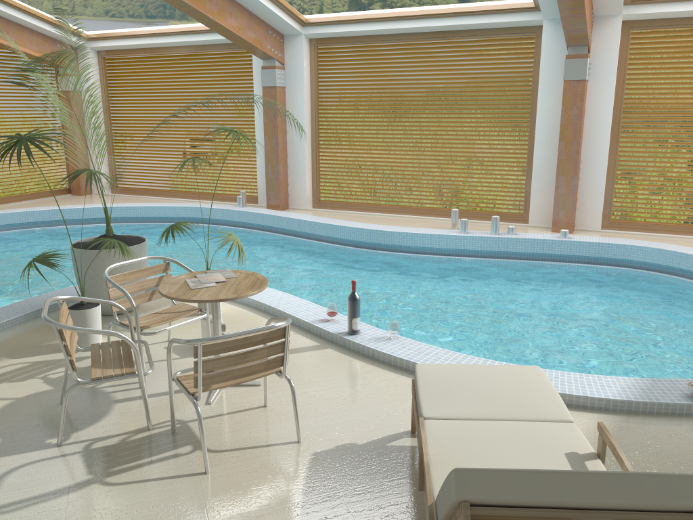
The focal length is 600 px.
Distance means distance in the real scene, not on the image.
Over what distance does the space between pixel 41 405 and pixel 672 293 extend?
650 cm

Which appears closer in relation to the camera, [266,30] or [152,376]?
[152,376]

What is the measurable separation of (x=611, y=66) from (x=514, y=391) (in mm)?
7050

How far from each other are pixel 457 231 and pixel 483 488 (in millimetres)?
7297

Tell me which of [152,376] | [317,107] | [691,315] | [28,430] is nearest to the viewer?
[28,430]

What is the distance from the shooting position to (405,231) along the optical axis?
8.72m

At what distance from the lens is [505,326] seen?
232 inches

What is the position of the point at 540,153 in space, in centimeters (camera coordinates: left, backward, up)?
(-295, -913, 162)

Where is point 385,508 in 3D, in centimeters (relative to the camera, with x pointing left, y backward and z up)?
(-18, -283, -117)

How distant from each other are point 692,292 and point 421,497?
18.0 feet

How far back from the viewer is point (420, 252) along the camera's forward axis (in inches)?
347

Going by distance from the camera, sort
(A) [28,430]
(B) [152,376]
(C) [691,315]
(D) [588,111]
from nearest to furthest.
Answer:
(A) [28,430] < (B) [152,376] < (C) [691,315] < (D) [588,111]

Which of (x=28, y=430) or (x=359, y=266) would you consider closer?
(x=28, y=430)

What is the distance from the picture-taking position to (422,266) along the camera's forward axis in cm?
813

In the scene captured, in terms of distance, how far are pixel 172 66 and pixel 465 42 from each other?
19.6ft

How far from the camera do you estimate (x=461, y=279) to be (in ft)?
24.6

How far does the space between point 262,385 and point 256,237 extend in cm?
606

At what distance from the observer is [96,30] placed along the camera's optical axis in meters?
17.0

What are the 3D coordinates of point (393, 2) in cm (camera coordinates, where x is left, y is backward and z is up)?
(-133, -1701, 730)

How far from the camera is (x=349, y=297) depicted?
4.71m

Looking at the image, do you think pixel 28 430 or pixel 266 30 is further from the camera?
pixel 266 30

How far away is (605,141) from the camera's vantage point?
8.73 meters

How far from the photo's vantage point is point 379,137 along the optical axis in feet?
34.9
